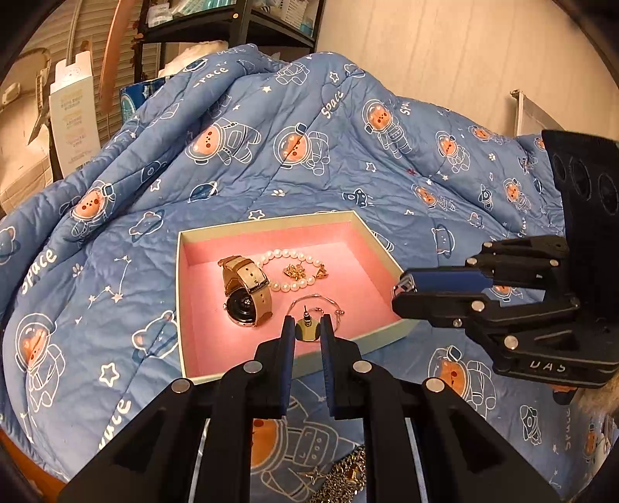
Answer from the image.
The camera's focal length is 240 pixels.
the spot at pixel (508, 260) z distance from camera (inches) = 4.3
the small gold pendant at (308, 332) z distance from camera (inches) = 4.8
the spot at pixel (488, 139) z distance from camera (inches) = 18.1
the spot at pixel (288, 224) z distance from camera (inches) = 10.1
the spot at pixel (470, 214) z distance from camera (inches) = 17.9
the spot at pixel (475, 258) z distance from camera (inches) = 5.0
